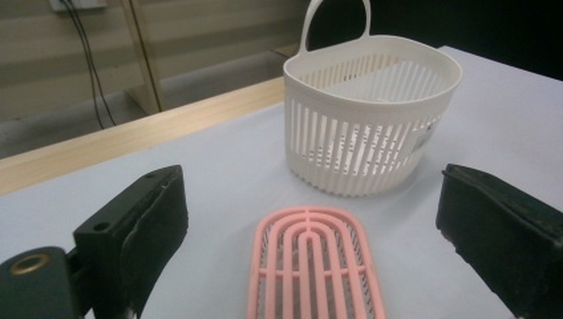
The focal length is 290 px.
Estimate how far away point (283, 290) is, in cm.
16.1
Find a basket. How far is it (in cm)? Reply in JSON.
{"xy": [369, 85], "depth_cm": 33.6}
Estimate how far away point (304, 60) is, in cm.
25.5
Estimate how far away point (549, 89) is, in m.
0.447
